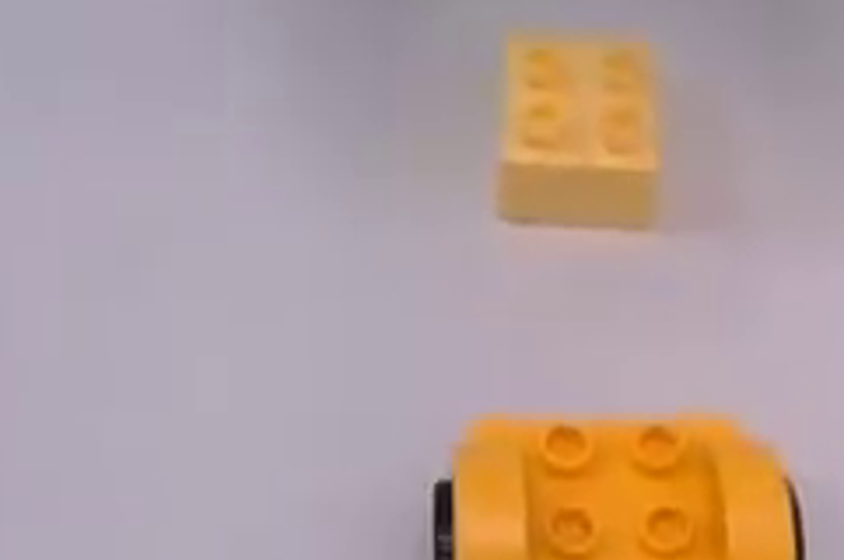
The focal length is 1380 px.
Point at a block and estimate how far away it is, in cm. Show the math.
Position in the image: (576, 96)
Edges: (575, 226), (587, 41)
Size in pixels = sqrt((587 - 575)^2 + (226 - 41)^2) = 185 px
Actual size: about 4.0 cm
Depth = focal length * actual size / size in pixels = 1380 * 4.0 / 185 = 29.8 cm
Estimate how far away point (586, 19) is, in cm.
32.3
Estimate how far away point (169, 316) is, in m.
0.266
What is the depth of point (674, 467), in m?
0.233
